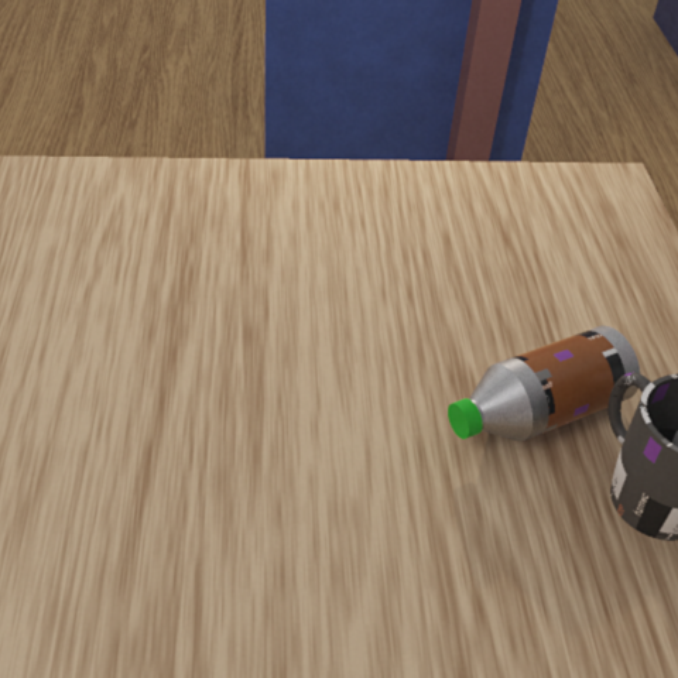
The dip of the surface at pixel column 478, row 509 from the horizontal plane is 0 deg.
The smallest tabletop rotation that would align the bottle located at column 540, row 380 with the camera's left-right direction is 28 deg.
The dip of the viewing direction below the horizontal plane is 44 deg.
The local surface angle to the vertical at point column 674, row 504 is 3 deg.
